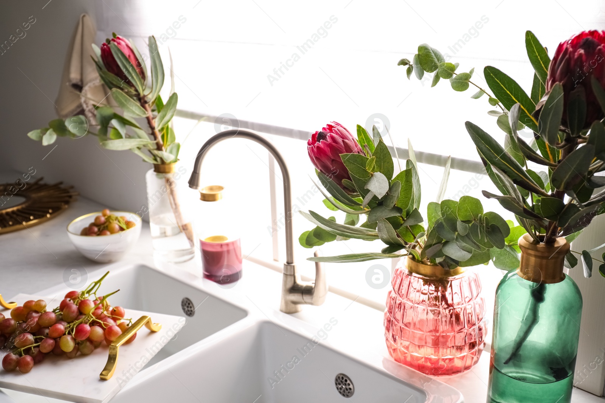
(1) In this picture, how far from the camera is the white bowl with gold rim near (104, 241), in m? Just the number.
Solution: 1.82
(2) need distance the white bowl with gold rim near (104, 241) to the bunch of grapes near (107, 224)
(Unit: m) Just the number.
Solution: 0.05
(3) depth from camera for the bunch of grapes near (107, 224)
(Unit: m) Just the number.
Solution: 1.84
